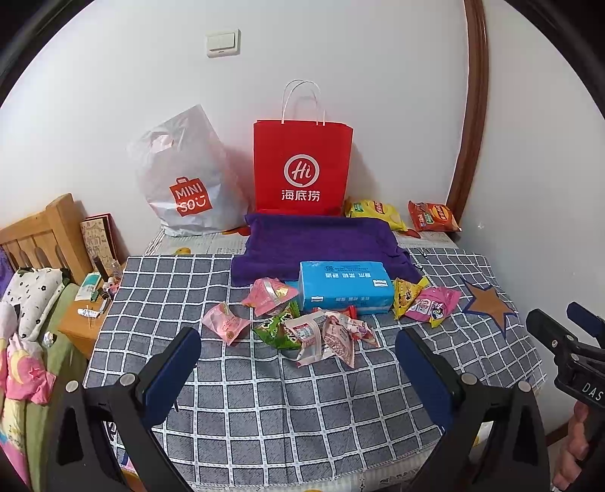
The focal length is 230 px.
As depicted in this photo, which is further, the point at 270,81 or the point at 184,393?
the point at 270,81

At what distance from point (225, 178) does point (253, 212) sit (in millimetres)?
138

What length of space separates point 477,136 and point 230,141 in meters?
0.804

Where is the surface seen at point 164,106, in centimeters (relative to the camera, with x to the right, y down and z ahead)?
(-37.5, -44.0, 46.2)

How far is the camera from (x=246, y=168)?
0.613 meters

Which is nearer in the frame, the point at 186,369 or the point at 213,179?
the point at 186,369

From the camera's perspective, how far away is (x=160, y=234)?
1.859 feet

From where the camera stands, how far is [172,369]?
74 millimetres

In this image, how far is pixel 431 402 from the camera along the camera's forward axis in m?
0.064

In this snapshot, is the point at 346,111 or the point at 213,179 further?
the point at 346,111

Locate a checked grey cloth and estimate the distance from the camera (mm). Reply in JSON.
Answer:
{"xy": [265, 397], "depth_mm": 261}

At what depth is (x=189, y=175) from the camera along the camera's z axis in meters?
0.455

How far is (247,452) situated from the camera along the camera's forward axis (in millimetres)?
206

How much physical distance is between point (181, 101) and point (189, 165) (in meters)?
0.246

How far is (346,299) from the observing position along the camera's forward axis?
358 millimetres

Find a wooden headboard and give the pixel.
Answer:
(36, 235)

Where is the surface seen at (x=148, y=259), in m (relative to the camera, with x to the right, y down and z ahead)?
(-0.334, -0.009, 0.442)

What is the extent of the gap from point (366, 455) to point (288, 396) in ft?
0.435

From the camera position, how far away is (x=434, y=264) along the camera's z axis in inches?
20.28
